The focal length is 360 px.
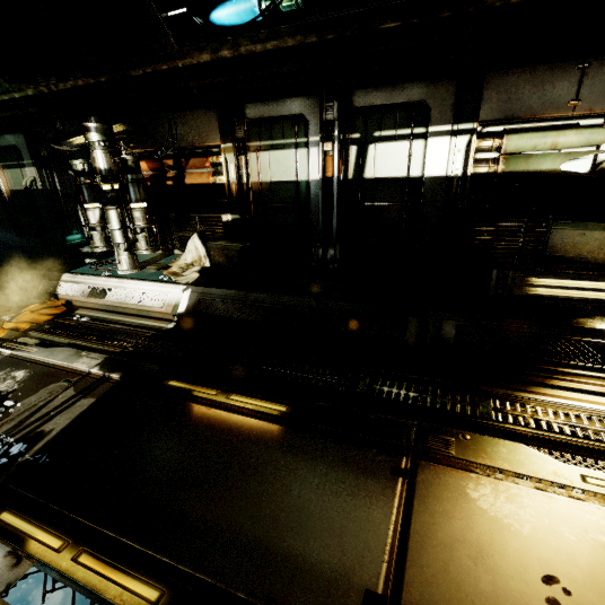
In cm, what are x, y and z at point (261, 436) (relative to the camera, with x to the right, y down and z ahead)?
(-36, 115, 301)

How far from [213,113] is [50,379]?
16.5ft

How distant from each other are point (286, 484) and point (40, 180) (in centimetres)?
955

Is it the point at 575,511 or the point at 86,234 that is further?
the point at 86,234

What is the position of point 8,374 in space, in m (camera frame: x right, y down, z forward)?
(-3.50, 0.86, 4.04)

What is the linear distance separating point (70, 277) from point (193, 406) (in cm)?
470

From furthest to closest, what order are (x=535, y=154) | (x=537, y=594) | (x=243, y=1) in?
(x=535, y=154) → (x=243, y=1) → (x=537, y=594)

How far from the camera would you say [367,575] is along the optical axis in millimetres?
1953

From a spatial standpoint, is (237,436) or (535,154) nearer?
(237,436)

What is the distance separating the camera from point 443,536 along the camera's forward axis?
2.17 m

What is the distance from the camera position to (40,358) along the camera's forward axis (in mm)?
4320

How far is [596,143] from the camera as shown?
15.9 ft

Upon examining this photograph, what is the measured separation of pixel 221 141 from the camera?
21.4 ft

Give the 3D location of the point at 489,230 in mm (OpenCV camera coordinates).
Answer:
(2779, -1052, 5684)

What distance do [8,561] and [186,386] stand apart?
1.89m

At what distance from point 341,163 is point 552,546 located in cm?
525

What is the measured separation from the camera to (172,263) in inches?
269

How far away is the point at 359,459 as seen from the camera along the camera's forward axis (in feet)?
9.05

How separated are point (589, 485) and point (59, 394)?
15.3 feet

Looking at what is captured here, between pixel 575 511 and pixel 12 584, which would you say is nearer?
pixel 12 584

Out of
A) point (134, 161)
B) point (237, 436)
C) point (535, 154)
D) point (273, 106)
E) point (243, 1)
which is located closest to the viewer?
point (237, 436)

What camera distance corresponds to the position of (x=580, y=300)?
14.2ft

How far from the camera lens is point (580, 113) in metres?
4.79
